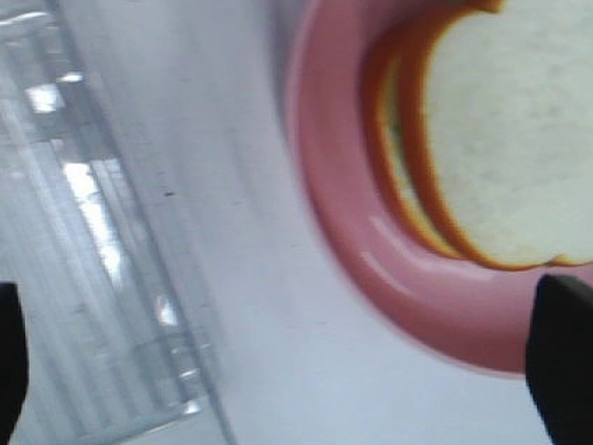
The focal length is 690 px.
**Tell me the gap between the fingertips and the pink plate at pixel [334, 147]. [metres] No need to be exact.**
0.16 metres

